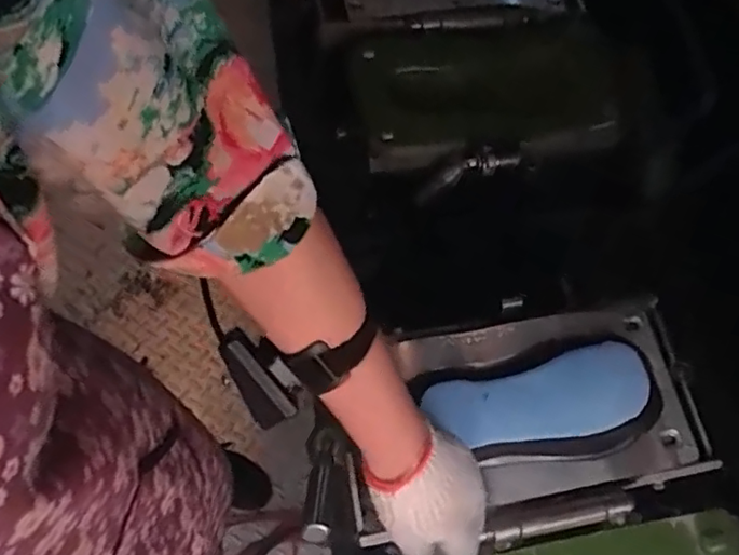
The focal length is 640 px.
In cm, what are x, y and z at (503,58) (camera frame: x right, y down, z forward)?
(17.4, -28.3, 81.8)

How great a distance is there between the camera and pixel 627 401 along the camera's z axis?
2.048ft

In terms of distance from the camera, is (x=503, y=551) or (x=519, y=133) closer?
(x=503, y=551)

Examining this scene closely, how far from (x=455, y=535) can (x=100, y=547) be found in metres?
0.25

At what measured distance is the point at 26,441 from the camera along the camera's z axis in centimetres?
23.4

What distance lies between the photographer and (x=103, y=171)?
0.862 feet

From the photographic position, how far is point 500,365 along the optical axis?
648 millimetres

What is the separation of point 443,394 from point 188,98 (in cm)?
39.8

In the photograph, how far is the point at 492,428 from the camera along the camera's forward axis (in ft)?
1.97

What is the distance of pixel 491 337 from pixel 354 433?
0.25m

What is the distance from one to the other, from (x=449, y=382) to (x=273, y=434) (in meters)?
0.86

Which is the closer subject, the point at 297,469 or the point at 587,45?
the point at 587,45

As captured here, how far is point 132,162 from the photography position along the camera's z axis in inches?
10.61

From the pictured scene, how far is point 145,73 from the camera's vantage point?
25.6 centimetres

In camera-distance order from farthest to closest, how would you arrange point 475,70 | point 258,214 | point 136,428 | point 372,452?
point 475,70 > point 372,452 > point 136,428 > point 258,214

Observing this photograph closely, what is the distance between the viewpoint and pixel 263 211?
1.173 ft

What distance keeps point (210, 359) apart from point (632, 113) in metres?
1.01

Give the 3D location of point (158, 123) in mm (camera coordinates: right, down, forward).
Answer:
(-89, -65, 275)

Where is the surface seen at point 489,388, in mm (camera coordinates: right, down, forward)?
(114, 105, 612)

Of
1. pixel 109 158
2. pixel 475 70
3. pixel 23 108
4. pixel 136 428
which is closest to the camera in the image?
pixel 23 108

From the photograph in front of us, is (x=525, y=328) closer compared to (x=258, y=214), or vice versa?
(x=258, y=214)

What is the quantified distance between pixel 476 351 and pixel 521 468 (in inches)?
4.80

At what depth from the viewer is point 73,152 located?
0.826 ft
